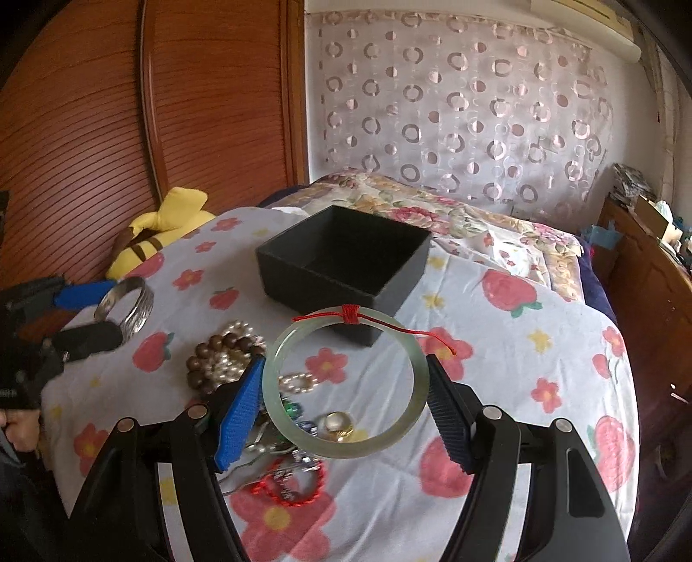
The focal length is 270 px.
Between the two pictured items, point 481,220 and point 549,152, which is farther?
point 549,152

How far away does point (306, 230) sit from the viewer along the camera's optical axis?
11.38 inches

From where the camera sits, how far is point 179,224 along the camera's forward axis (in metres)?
0.61

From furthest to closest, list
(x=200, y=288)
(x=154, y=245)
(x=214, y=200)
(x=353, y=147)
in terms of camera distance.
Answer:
(x=353, y=147) > (x=214, y=200) > (x=154, y=245) > (x=200, y=288)

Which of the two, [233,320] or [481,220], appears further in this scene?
[481,220]

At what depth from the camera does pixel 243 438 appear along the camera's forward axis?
82 mm

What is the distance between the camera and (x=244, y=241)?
367 millimetres

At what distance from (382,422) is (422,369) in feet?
0.29

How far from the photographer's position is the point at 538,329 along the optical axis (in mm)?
226

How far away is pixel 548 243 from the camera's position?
0.89 meters

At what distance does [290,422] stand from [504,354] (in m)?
0.20

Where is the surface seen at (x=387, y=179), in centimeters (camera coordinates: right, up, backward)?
(22.9, 60.0, -133.2)

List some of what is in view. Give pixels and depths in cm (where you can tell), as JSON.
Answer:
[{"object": "red thread", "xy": [351, 314]}, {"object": "black box", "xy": [342, 268], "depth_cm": 30.6}, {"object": "red cord bracelet", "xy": [290, 486]}, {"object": "yellow plush toy", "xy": [160, 234], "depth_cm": 59.2}, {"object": "pale green jade bangle", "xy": [342, 383]}]

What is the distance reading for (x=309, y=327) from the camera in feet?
0.41

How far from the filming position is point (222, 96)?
732mm

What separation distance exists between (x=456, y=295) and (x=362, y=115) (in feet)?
6.62

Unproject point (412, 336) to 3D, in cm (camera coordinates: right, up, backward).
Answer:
(3.0, -2.0, -11.4)

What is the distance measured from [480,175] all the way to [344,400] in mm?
1980
